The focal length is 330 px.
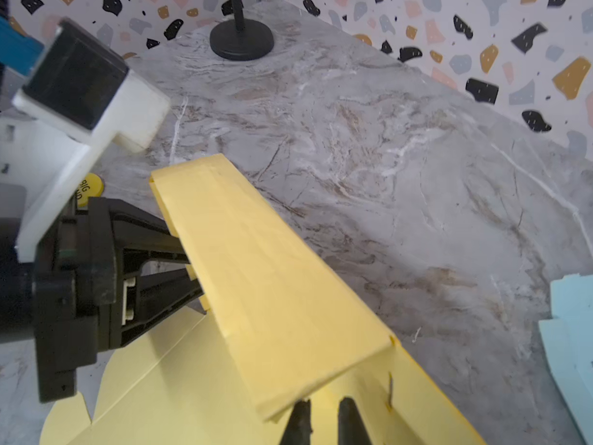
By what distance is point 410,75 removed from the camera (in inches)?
22.46

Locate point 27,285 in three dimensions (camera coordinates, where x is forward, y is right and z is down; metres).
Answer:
(0.155, -0.118, 0.026)

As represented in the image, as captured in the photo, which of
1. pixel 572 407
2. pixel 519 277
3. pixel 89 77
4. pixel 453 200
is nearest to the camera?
pixel 89 77

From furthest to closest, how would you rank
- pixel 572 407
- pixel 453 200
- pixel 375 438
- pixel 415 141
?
1. pixel 415 141
2. pixel 453 200
3. pixel 572 407
4. pixel 375 438

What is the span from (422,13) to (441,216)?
1.199 ft

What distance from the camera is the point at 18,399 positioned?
29.7 cm

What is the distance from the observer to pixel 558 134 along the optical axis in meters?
0.49

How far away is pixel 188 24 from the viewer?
27.79 inches

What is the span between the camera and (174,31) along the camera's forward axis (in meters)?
0.69

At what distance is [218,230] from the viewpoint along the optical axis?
14.0cm

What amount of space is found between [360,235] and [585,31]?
404mm

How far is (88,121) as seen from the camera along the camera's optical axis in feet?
0.47

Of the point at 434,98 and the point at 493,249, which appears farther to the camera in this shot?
the point at 434,98

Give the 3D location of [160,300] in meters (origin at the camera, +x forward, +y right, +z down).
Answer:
(0.208, -0.083, 0.045)

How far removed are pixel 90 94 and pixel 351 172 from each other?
13.39 inches

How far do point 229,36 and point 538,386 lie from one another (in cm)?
66.1

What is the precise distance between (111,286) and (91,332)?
21mm

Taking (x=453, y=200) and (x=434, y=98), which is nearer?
(x=453, y=200)

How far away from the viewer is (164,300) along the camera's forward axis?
0.683 ft

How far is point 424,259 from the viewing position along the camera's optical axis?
365 millimetres

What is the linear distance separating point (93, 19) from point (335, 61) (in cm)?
41.5

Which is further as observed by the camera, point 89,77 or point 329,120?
point 329,120

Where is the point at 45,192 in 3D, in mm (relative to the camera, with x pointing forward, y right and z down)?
(152, -108, -12)
